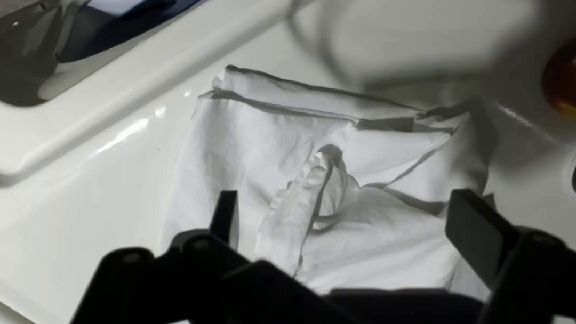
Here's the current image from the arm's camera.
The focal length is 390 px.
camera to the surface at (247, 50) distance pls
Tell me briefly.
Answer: About 30.8 centimetres from the camera.
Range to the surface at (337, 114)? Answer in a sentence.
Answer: The depth is 33.1 centimetres.
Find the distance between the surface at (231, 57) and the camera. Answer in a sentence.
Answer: I'd estimate 30.7 centimetres.
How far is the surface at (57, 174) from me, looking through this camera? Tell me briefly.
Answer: Depth: 32.0 centimetres.
